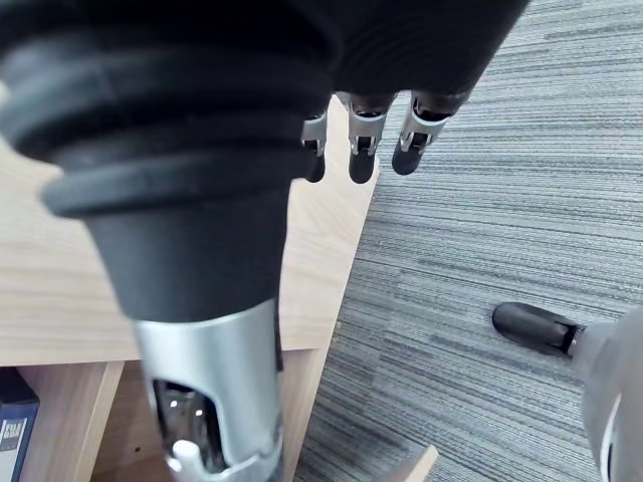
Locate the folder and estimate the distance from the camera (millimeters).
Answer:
(16,433), 330 millimeters

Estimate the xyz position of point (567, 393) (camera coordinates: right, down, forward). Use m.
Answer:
(0.402, 0.223, 0.472)

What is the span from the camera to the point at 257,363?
65mm

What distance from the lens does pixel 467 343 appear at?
0.559m

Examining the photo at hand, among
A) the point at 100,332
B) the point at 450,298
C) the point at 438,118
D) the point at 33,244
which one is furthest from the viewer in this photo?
the point at 450,298

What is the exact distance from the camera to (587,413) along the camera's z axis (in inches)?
11.10

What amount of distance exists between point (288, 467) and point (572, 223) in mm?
730

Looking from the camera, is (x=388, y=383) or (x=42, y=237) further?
(x=388, y=383)

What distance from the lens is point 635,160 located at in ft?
1.599

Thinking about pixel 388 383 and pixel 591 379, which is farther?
pixel 388 383

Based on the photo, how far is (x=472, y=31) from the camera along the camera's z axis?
0.061m

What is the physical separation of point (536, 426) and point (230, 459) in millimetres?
611

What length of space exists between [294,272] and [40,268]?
33.2 centimetres

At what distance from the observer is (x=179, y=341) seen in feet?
0.189

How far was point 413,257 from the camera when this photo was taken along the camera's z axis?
2.123ft

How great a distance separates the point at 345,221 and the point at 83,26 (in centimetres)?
60.9

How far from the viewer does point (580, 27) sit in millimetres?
571

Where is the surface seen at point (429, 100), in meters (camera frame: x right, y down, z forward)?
(0.042, -0.055, 0.109)
